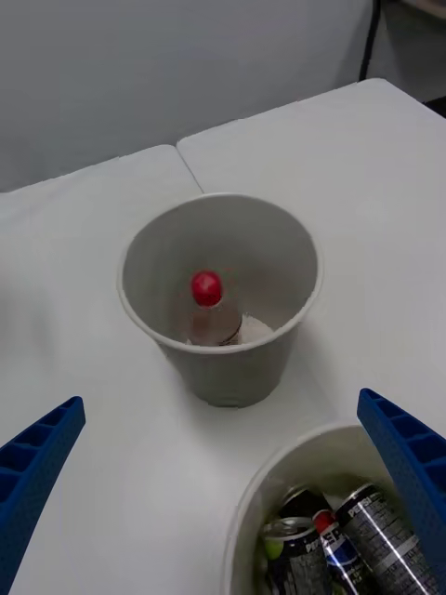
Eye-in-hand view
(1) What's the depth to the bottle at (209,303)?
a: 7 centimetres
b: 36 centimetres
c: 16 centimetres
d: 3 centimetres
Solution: b
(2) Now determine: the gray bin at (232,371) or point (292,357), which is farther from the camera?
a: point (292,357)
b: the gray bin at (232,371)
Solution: a
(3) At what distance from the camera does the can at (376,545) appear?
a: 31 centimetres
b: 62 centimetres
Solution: a
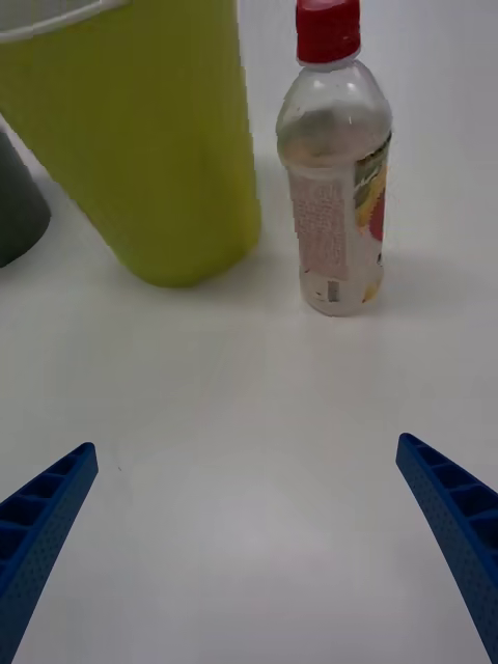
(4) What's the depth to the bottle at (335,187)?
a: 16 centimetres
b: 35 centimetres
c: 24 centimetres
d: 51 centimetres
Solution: c
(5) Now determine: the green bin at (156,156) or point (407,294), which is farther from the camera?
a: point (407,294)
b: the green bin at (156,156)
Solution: a
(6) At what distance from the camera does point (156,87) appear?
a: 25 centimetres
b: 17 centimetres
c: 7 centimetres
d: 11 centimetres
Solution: a
